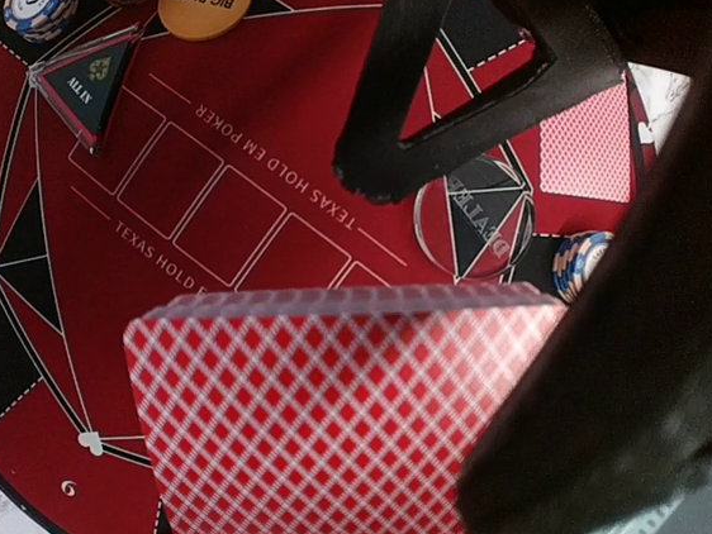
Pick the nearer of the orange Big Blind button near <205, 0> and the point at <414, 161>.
It's the point at <414, 161>.
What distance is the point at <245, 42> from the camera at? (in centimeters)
Its depth is about 18.3 centimeters.
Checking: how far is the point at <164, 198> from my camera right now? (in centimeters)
That's 18.7 centimeters.
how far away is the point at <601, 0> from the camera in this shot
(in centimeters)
Around 7.5 centimeters.
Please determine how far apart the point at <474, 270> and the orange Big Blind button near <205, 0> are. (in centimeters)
The distance is about 18.9 centimeters.
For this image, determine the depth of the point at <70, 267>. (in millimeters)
The camera is 184 millimeters from the point at <70, 267>.
